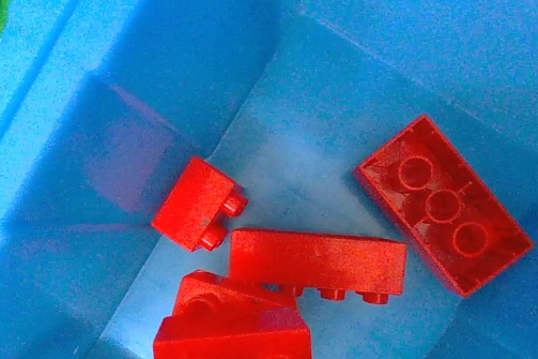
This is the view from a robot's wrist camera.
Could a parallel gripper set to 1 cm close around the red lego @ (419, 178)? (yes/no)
No.
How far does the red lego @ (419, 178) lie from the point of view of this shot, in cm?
I'd say 16 cm.
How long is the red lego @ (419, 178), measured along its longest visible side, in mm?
It's about 63 mm long.
